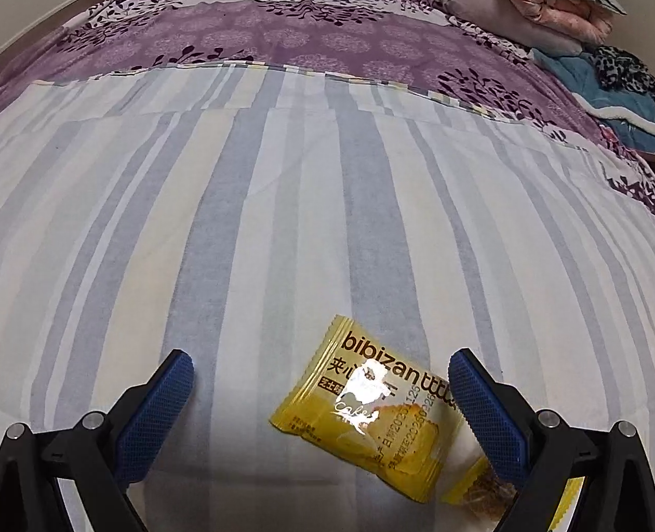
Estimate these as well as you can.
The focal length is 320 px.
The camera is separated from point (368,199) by 19 cm.
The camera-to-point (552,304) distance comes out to 16 cm.
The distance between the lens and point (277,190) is 19 cm.
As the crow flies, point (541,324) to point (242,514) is 18 cm.
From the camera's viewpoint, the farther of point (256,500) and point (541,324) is point (541,324).
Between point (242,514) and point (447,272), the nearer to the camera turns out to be point (242,514).
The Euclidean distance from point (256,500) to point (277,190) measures 16 cm.
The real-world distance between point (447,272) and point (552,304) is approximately 8 cm.
